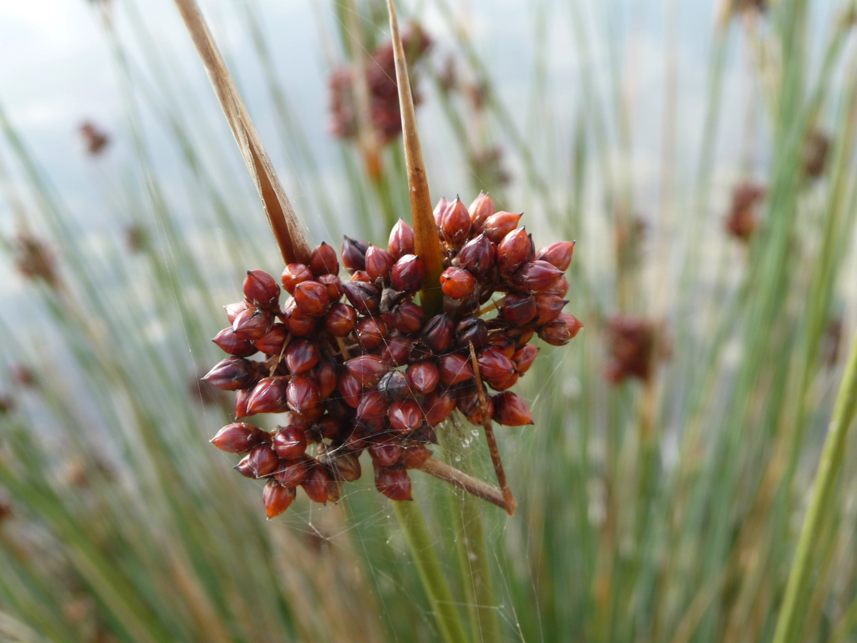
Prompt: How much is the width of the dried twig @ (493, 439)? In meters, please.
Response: 0.001 meters

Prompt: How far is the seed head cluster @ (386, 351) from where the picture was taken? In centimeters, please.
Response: 7.2 centimeters

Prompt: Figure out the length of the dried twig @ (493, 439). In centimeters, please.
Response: 1.7 centimeters

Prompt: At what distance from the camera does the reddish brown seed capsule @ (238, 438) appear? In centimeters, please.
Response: 7.5 centimeters

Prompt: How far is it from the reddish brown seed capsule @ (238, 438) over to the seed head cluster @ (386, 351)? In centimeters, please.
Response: 1.8 centimeters

